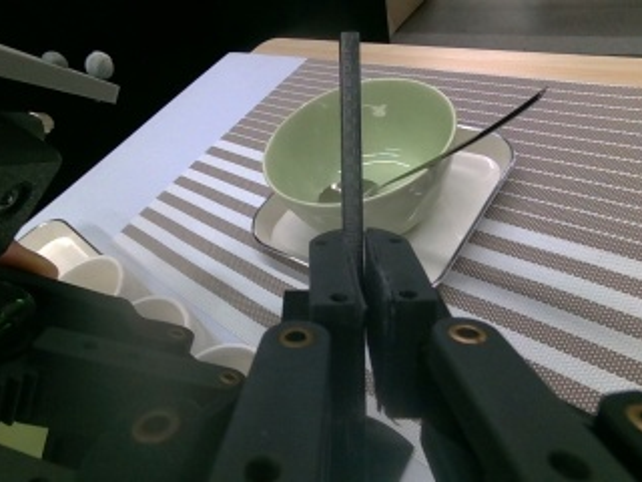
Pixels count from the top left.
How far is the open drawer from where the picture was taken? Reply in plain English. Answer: I can't see the open drawer here.
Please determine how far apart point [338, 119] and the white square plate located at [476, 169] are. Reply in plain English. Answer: That's roughly 0.105m.
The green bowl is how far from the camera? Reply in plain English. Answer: I'd say 0.308m.
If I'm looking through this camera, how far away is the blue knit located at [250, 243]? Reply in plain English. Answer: I can't find the blue knit in this picture.
